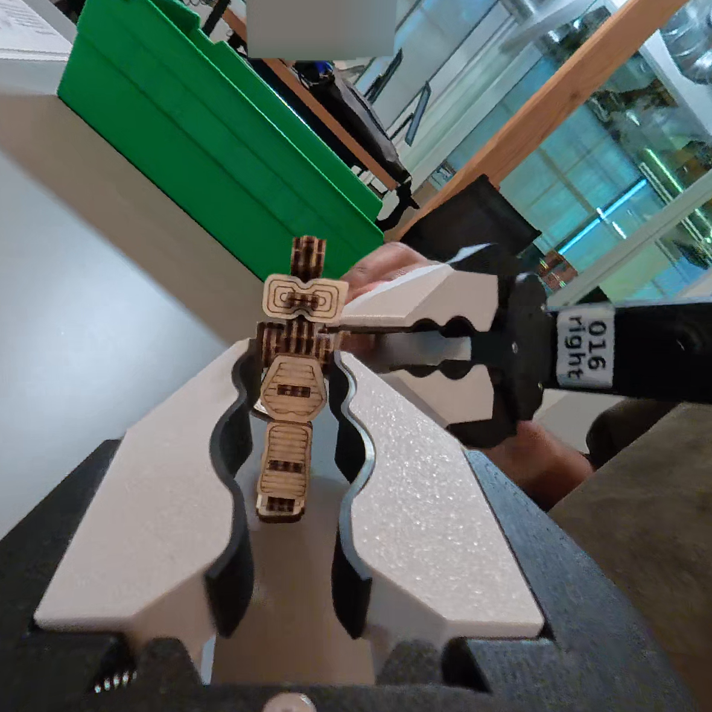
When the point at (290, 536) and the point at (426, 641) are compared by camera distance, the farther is the point at (290, 536).
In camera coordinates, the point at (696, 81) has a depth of 142.7 inches.
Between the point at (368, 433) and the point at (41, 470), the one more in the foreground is the point at (368, 433).
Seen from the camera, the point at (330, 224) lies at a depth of 15.9 inches.
